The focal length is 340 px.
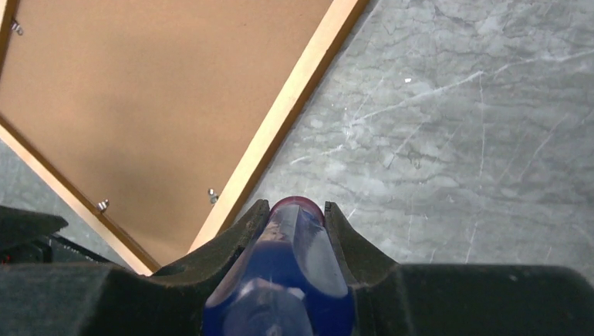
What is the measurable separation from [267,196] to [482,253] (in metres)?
0.170

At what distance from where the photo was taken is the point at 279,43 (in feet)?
0.820

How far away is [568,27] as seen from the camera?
0.190 metres

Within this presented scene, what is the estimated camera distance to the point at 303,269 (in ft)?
0.226

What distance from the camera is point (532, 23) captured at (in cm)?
19.6

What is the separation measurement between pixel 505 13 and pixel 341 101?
118 mm

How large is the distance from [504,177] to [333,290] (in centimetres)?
20.1

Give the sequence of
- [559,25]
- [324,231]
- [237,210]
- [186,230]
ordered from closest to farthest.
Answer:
[324,231]
[559,25]
[237,210]
[186,230]

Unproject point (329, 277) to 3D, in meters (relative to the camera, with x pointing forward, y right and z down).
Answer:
(0.070, 0.007, 0.023)

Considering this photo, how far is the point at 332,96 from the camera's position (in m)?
0.252

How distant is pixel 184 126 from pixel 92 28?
0.137m

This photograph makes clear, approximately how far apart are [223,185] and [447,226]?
0.181 m

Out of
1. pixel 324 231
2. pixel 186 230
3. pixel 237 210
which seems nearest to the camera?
pixel 324 231

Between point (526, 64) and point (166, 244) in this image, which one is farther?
point (166, 244)

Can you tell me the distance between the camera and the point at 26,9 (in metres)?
0.351

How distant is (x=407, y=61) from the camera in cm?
22.7

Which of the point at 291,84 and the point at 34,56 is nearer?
the point at 291,84

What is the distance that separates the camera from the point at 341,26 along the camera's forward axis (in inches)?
8.87

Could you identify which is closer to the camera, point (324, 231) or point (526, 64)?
point (324, 231)

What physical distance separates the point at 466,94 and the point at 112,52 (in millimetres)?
306

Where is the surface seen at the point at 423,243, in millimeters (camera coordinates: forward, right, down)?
(243, 93, 56)

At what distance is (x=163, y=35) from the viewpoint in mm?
289

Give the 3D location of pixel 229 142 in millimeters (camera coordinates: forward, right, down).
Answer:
(281, -56, -21)
